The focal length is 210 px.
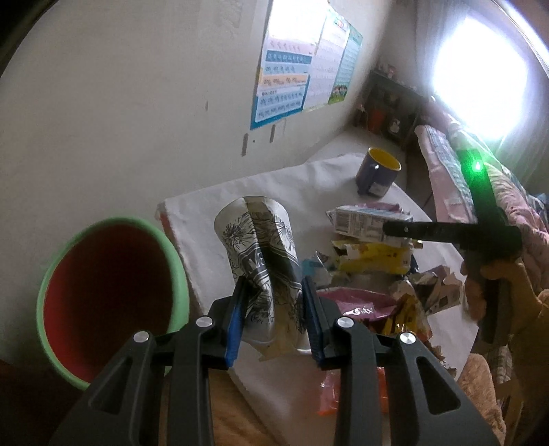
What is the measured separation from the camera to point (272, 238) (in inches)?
4.28

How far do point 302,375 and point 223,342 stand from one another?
17.8 centimetres

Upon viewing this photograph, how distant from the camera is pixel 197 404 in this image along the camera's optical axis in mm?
39

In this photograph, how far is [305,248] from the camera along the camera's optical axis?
31.0 cm

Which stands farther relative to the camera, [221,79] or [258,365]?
[221,79]

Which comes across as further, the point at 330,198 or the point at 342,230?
the point at 330,198

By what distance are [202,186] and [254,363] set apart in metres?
0.53

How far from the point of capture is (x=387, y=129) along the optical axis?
6.623 ft

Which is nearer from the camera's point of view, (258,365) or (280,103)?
(258,365)

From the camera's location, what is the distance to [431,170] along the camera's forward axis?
0.84 meters

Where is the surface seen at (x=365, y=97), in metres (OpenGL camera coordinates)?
(1.026, 1.517, -1.904)

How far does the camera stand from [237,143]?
2.074ft

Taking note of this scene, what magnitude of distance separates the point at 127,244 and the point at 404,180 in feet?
5.67

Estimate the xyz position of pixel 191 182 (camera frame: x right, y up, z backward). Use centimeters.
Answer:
(-23.3, 13.5, -54.7)

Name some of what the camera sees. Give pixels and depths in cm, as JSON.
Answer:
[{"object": "crumpled paper cup", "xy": [264, 261], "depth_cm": 10.9}]

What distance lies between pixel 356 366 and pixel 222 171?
0.67 metres

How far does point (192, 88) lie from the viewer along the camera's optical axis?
0.36 metres

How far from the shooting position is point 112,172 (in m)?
0.30
